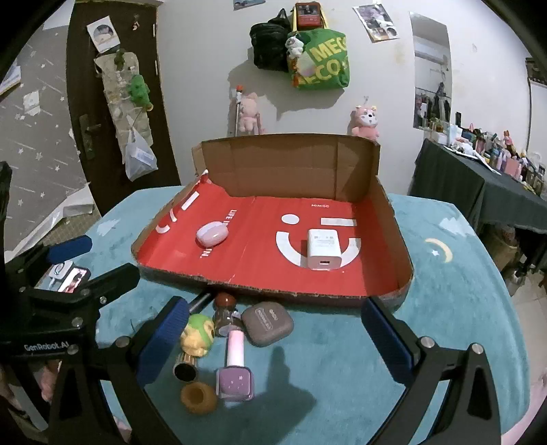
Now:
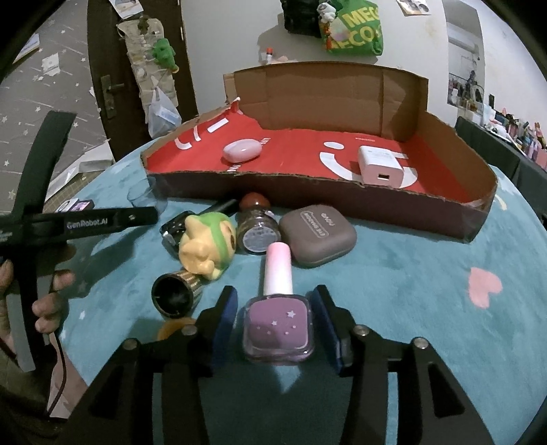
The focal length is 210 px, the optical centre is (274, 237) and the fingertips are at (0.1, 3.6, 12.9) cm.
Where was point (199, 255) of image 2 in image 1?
[194, 347]
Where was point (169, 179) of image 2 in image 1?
[158, 272]
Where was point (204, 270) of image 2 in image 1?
[198, 354]
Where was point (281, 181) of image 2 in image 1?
[240, 289]
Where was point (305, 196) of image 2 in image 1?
[259, 294]
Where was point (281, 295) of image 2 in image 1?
[236, 366]
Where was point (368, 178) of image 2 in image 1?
[312, 264]
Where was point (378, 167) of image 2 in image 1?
[319, 257]
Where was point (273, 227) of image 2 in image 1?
[237, 323]
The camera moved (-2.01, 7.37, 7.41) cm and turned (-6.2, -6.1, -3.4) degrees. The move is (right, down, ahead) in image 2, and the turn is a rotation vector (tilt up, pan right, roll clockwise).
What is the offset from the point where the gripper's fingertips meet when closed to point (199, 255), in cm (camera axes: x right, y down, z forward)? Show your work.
Same point in image 1: (194, 347)
Lens distortion: too large to triangulate
Depth ~ 11.9 cm
Right of the camera ~ -4.4 cm
Down from the camera ~ 1.0 cm
Offset = (right, down, depth) - fingertips = (-4.4, 1.0, 11.9) - (0.1, 3.6, 12.9) = (-4.5, -2.6, -1.0) cm
Would closing now pinch that exact spot? no
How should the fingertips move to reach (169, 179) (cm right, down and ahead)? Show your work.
Same point in image 1: (158, 272)
Lens distortion: too large to triangulate
Depth ~ 20.1 cm
Right of the camera ~ -11.3 cm
Down from the camera ~ -6.3 cm
Offset = (right, down, depth) - fingertips = (-11.3, -6.3, 20.1) - (0.1, 3.6, 12.9) = (-11.4, -9.9, 7.2) cm
Would closing now pinch that exact spot? no
